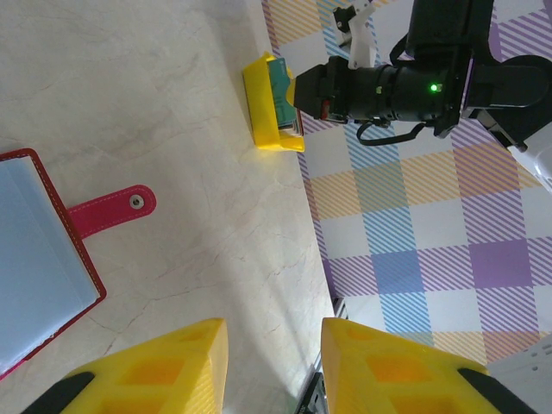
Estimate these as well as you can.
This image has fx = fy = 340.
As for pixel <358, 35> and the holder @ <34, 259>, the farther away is pixel <358, 35>.
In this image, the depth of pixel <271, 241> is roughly 46.3 centimeters.
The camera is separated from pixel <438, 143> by 59.0 centimeters.
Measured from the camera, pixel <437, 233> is 62.5 centimeters away.
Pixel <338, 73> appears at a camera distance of 36.0 centimeters.
